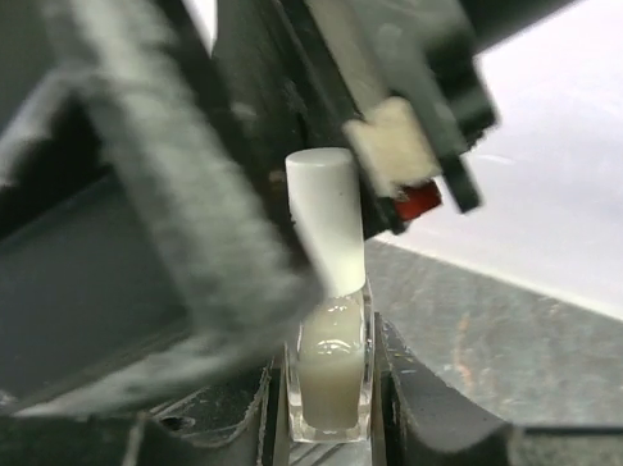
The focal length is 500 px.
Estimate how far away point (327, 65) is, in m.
0.092
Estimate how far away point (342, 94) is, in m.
0.092
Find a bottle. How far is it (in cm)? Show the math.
Position in the image: (328, 356)
Edges: (328, 149), (328, 442)
Apparent size = 442 - 149 = 293 px
Actual size ≈ 6.8 cm
Depth = focal length · actual size / apparent size = 500 · 6.8 / 293 = 11.6 cm
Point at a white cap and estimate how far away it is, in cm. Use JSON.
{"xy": [323, 179], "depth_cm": 10.2}
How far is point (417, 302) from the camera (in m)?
0.732
